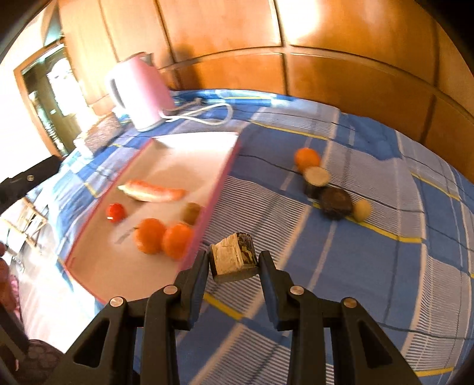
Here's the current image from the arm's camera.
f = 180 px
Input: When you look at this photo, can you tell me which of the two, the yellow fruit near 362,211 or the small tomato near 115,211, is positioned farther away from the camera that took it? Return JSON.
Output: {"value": "small tomato"}
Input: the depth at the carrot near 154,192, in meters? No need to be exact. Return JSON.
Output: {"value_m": 0.24}
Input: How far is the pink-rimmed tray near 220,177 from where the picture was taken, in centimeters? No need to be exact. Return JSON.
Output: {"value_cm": 23}
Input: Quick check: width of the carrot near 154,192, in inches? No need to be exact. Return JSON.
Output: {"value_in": 1}
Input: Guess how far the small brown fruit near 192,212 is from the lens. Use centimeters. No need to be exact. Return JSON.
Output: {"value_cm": 20}
